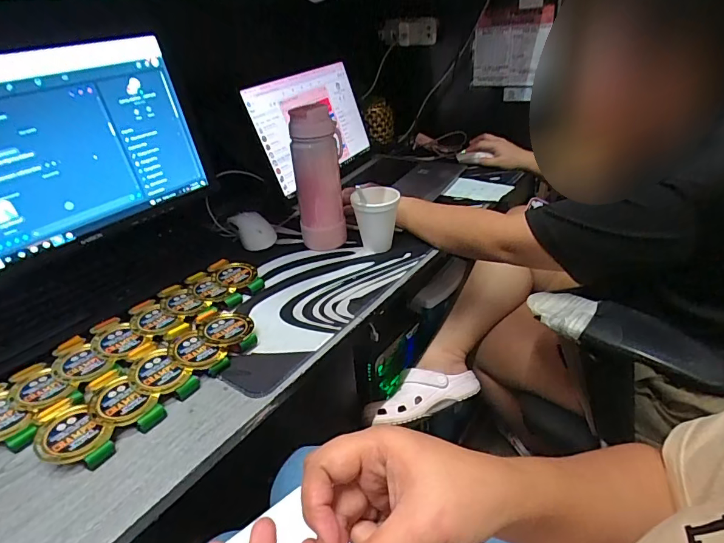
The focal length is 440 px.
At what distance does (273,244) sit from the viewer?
77.0 cm

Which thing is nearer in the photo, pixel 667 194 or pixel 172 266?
pixel 667 194

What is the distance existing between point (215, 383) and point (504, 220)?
1.499ft

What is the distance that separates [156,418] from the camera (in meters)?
0.456

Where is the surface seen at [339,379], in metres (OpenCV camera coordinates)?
(-0.038, 0.187, 0.760)

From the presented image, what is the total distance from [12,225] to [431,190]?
0.692m

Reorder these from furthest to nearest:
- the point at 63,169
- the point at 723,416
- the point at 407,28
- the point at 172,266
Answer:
the point at 407,28, the point at 172,266, the point at 63,169, the point at 723,416

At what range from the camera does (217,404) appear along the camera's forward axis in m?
0.475

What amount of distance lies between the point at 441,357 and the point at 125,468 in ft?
1.855

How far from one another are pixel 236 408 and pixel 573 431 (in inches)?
23.56

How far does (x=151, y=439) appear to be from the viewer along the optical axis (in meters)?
0.440

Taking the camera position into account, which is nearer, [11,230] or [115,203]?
[11,230]

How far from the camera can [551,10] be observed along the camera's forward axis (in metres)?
0.936

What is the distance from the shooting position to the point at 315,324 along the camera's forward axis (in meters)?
0.575

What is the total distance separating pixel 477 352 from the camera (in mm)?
891

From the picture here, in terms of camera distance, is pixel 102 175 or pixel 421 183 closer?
pixel 102 175

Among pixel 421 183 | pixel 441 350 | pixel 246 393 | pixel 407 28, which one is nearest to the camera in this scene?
pixel 246 393

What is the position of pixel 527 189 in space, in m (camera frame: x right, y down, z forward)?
(0.387, -0.190, 1.012)

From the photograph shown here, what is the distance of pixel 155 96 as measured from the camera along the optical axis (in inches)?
27.50

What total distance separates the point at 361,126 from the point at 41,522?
0.955 meters

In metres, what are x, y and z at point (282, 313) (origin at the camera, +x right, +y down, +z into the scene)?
(-0.108, 0.057, 0.600)

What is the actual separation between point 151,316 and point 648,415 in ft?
2.467

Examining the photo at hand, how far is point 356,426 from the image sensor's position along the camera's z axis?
76.9 centimetres
